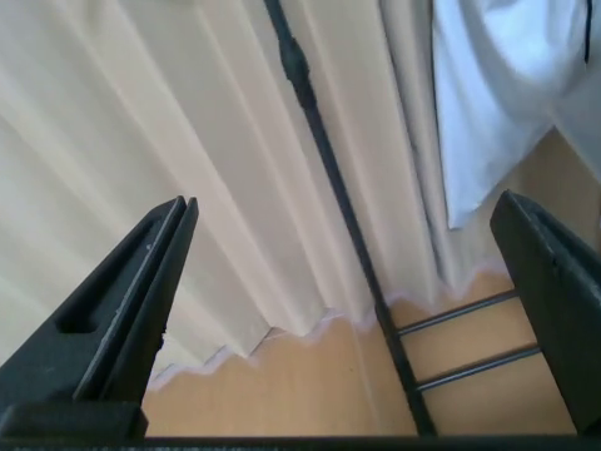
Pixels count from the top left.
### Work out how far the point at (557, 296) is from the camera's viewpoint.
12.0 centimeters.

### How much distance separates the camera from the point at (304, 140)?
82.1 centimeters.

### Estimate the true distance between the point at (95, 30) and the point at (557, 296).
76.2 centimeters.

